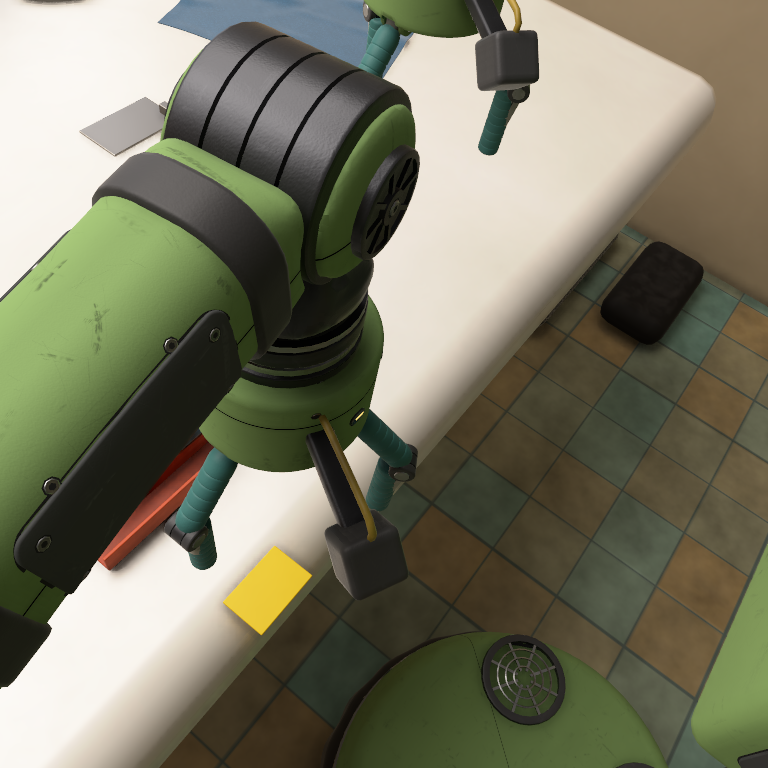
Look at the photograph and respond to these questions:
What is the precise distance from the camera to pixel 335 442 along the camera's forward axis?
277 mm

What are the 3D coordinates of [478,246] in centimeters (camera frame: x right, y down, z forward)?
(10.7, -15.6, 82.1)

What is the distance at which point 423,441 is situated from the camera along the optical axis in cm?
70.0

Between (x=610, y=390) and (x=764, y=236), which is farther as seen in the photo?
(x=764, y=236)

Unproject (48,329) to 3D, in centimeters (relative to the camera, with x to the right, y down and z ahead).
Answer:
(-7.5, -1.2, 16.2)

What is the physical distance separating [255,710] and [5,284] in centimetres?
91.4

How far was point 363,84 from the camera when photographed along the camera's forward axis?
7.96 inches

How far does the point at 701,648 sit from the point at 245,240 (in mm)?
1573

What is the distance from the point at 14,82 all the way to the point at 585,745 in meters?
1.211

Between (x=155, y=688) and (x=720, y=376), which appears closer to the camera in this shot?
(x=155, y=688)

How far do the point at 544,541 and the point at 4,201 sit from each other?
121.9 centimetres

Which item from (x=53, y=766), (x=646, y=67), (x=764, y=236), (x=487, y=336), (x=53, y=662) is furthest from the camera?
(x=764, y=236)

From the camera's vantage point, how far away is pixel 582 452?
170.9 cm

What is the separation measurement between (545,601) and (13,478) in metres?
1.461

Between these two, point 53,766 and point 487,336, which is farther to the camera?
point 487,336

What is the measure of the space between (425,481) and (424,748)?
622mm

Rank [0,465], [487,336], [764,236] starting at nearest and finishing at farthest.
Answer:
[0,465], [487,336], [764,236]

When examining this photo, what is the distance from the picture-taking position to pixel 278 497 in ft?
2.005

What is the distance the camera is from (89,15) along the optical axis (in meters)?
0.969

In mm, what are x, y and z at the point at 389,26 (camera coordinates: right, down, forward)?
(3, -197, 398)

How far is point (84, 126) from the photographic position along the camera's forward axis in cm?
84.2

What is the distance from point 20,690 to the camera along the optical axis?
1.646 ft

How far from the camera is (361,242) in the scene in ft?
0.701
